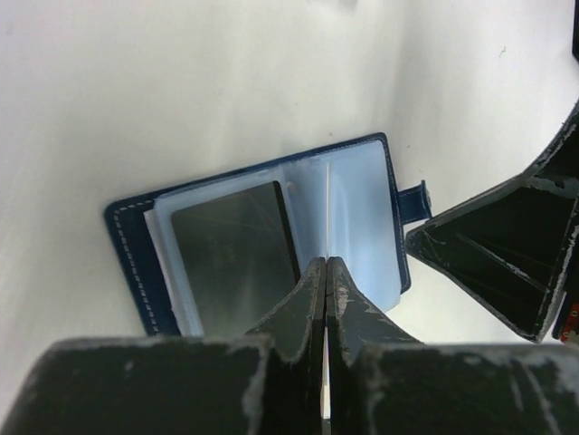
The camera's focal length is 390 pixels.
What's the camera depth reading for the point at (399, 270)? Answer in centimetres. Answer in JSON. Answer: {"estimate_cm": 24.7}
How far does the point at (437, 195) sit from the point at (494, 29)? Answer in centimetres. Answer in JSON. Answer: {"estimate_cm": 17.1}
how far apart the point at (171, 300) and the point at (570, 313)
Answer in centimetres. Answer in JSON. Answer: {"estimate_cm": 15.0}
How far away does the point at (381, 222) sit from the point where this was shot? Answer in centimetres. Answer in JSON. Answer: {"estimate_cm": 23.1}
